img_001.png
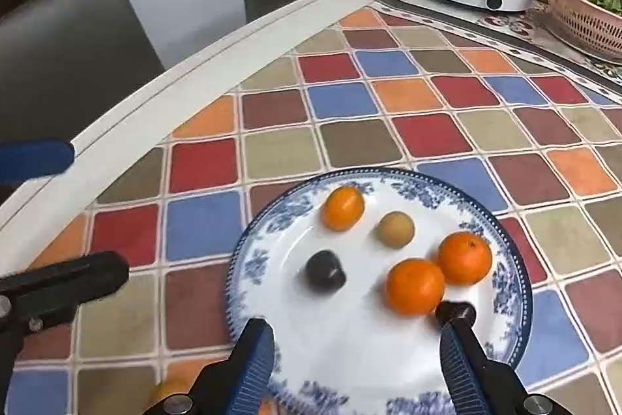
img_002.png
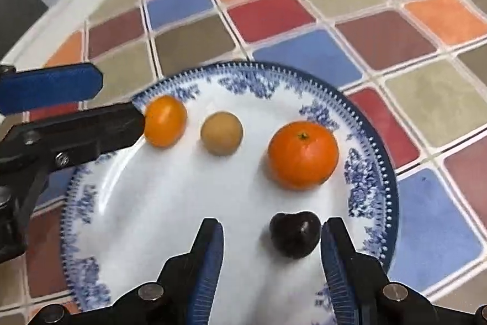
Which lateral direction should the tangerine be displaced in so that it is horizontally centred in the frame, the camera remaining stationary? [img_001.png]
left

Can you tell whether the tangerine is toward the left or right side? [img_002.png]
left

